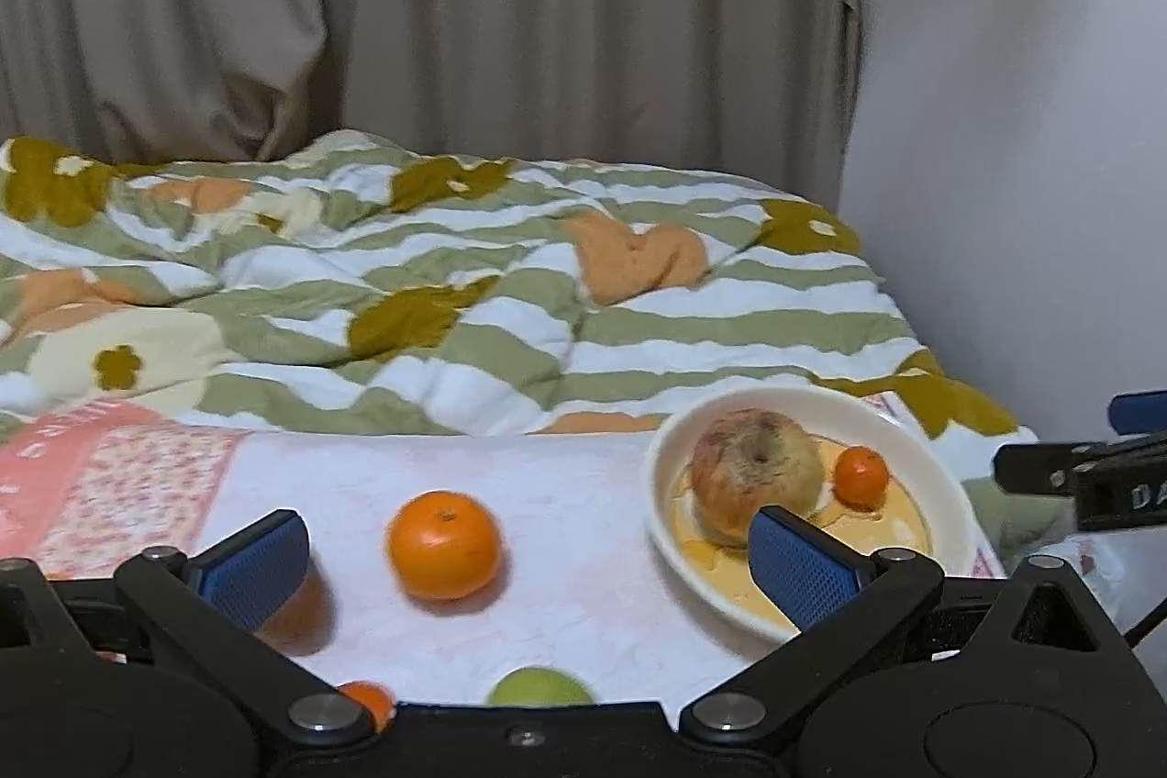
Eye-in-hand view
Checking: how far is the orange from my camera right now? Answer in a sentence. Answer: The orange has a depth from the camera of 321 mm.
Checking: how far is the plate from my camera right now? Answer in a sentence. Answer: The plate has a depth from the camera of 384 mm.
Based on this photo, what's the distance between the plate at (908, 485) and the orange at (443, 544)? Answer in a sentence. Answer: A string stretched from the plate to the orange would measure 290 mm.
How broad is the orange? Answer in a sentence. Answer: Width-wise, the orange comes in at 58 mm.
